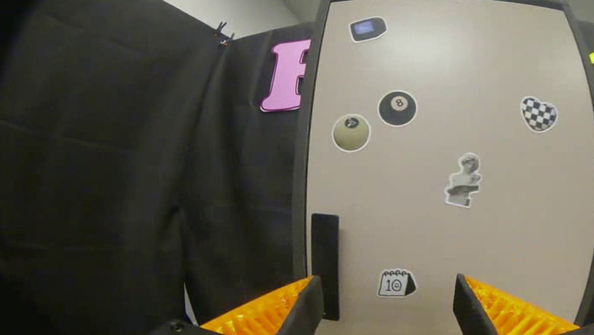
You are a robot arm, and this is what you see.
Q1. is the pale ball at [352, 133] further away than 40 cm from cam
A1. No

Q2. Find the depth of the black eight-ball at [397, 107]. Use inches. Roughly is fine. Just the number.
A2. 11

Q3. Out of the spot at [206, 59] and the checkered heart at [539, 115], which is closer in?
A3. checkered heart at [539, 115]

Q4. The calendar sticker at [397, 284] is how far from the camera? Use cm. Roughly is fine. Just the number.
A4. 26

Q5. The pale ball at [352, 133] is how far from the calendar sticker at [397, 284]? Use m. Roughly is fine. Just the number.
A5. 0.20

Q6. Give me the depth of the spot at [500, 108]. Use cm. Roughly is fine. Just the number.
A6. 23

